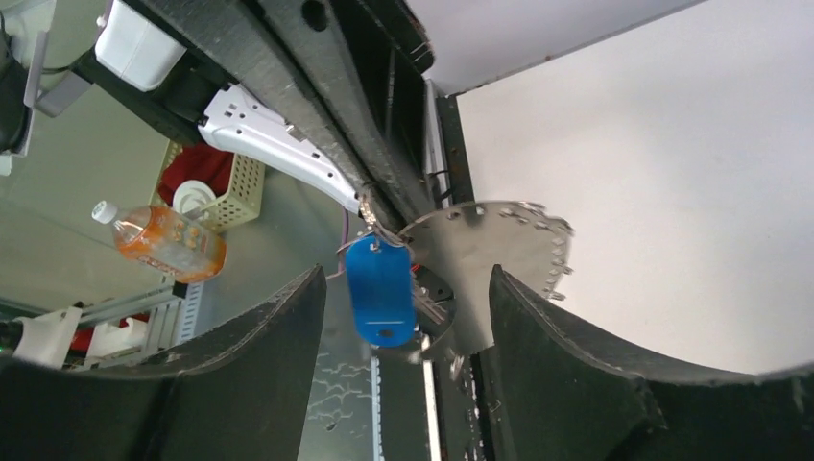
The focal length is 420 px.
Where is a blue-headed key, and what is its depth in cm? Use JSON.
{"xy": [377, 264], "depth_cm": 13.6}
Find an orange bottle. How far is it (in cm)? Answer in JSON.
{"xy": [165, 240], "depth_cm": 62.8}
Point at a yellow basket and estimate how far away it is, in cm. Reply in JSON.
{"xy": [232, 210], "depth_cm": 71.8}
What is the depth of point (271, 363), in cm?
8.2
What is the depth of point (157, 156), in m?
0.906
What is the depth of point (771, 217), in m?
0.418
